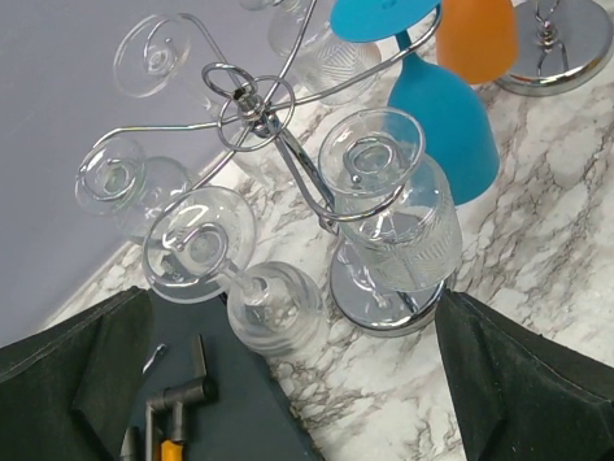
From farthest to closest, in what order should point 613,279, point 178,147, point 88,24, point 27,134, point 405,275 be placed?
point 178,147, point 27,134, point 88,24, point 613,279, point 405,275

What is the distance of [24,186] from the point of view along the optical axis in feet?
2.17

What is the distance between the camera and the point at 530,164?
22.88 inches

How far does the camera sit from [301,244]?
664mm

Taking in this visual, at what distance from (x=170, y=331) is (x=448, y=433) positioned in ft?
1.14

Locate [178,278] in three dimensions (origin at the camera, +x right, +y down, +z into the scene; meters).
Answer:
(-0.070, 0.026, 0.280)

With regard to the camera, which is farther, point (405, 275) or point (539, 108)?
point (539, 108)

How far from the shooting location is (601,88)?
22.98 inches

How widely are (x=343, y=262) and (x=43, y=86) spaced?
0.41 meters

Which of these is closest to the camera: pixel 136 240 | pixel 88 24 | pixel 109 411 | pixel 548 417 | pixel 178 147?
pixel 548 417

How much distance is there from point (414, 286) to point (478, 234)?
282 millimetres

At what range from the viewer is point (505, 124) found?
616 millimetres

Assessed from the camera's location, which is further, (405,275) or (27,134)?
(27,134)

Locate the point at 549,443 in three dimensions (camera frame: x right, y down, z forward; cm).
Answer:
(4.0, 3.5, 8.1)

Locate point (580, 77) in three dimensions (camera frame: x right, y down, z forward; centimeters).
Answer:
(32.3, -18.0, 59.1)

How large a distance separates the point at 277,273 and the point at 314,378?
258mm

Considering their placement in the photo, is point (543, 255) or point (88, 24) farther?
point (88, 24)

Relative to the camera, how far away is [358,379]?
1.838ft

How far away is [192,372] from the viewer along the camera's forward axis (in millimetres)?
598

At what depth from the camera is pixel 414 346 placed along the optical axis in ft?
1.80

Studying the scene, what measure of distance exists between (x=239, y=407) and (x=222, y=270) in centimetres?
32.4

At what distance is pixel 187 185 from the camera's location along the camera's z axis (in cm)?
36.4

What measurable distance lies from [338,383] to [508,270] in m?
0.22
